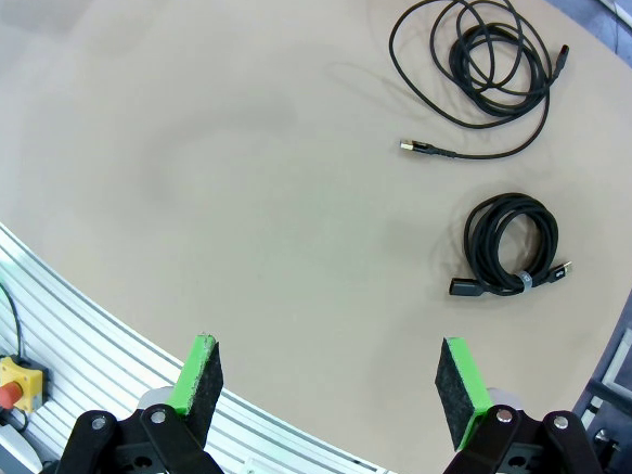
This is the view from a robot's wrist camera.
distance camera to the spot at pixel x=570, y=71 (inches) = 15
distance the spot at pixel x=435, y=254 to the spot at pixel x=570, y=71 (inches) = 12
depth to the spot at pixel x=469, y=294 (inches) = 14
3D dist the spot at pixel x=256, y=298 to the spot at pixel x=375, y=90 (inches) = 10
